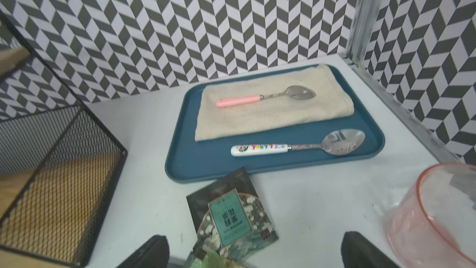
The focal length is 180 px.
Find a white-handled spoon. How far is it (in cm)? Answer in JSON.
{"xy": [259, 149], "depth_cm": 27.3}
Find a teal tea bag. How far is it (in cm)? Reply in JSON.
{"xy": [231, 218], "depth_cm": 21.2}
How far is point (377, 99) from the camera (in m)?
0.337
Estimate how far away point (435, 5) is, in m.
0.285
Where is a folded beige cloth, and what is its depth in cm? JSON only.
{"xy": [274, 122], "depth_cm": 30.6}
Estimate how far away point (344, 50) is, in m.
0.466
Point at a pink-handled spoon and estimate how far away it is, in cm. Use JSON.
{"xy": [240, 102], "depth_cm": 35.4}
